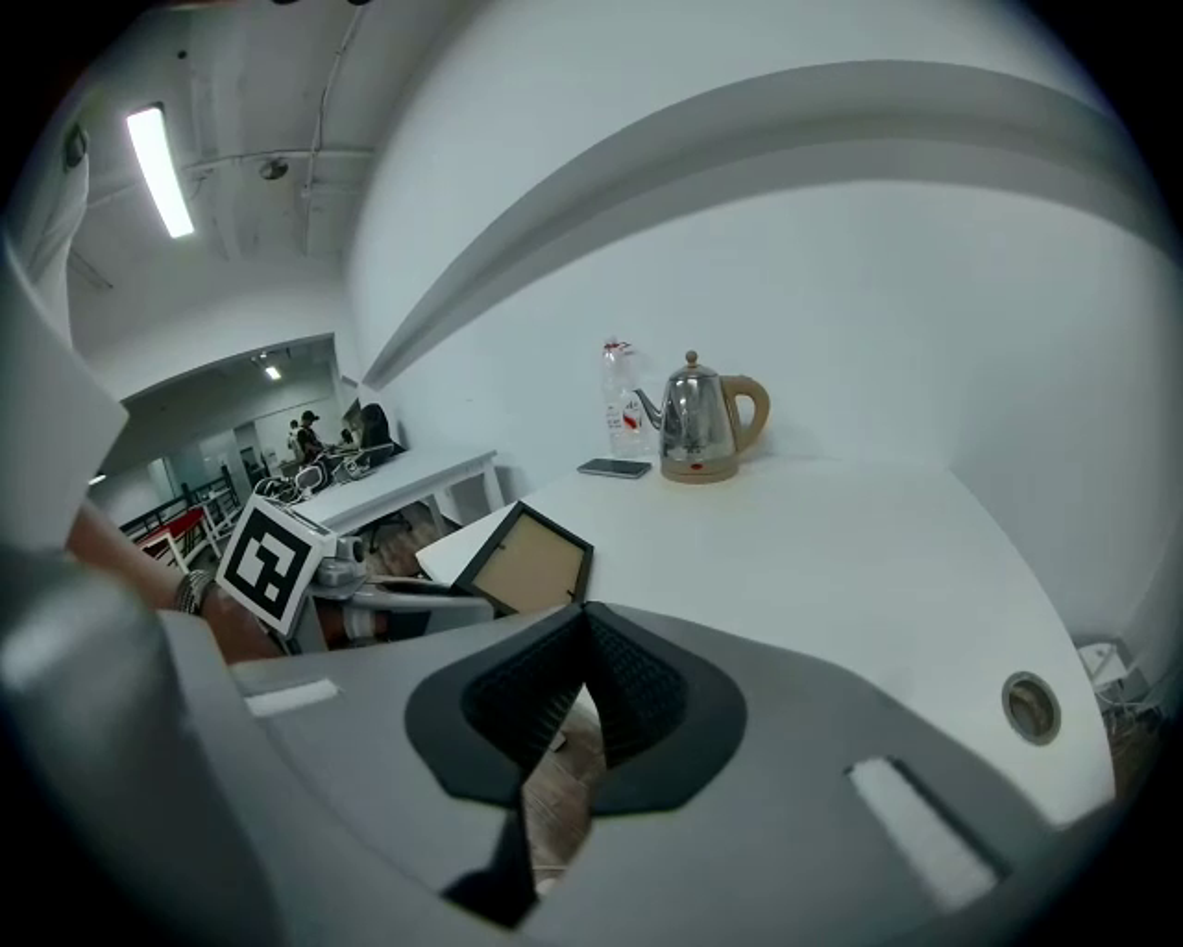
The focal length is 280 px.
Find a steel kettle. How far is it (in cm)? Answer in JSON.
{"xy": [705, 439], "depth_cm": 49.6}
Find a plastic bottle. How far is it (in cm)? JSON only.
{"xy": [621, 405], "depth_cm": 69.2}
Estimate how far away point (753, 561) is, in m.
0.289
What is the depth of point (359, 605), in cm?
14.5
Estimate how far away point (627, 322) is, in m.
0.678
